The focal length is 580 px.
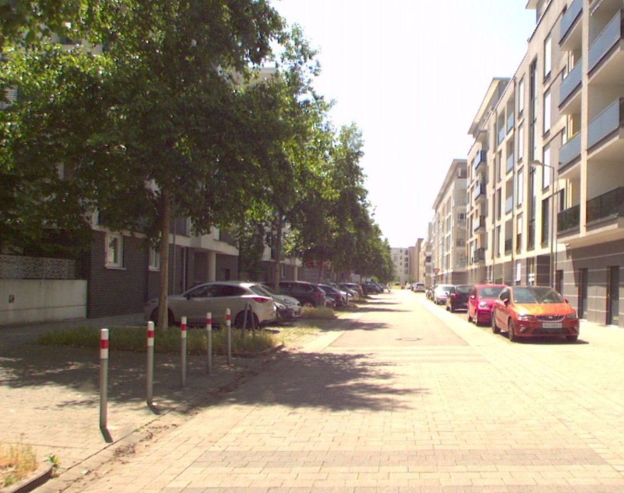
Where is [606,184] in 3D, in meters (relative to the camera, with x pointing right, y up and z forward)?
(11.11, 2.29, 20.62)

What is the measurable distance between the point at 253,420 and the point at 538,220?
89.4 ft

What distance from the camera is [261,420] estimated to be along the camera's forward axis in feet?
21.7

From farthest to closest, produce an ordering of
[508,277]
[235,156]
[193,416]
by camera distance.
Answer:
1. [508,277]
2. [235,156]
3. [193,416]

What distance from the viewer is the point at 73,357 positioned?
11281 mm

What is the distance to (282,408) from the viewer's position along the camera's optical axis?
7.22 metres

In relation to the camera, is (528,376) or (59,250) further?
(59,250)

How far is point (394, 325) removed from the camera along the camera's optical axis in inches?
845

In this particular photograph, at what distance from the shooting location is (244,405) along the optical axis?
754 cm

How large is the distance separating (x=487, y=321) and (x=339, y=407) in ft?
44.8

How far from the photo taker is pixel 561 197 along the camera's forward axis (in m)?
26.2

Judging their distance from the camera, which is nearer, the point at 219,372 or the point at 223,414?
the point at 223,414

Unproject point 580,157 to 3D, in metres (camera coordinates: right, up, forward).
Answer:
(10.50, 3.42, 21.54)

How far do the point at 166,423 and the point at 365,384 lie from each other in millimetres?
3142

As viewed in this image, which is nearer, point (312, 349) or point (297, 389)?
point (297, 389)

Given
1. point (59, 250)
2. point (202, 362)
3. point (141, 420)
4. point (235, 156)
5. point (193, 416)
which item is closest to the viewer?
point (141, 420)

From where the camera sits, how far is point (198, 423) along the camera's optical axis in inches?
261

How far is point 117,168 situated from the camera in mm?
11732

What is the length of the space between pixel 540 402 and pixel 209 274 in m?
28.7

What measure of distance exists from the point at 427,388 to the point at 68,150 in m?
7.96

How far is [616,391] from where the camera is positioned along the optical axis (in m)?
7.46

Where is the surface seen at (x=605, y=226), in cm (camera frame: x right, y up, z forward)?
(1000, 68, 1855)

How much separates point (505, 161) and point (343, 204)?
1308 cm
